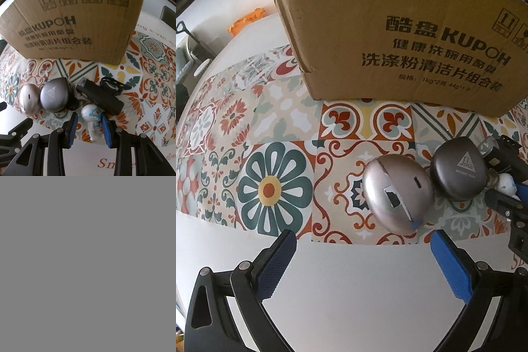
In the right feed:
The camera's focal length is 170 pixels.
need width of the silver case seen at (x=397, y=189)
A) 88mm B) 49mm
B
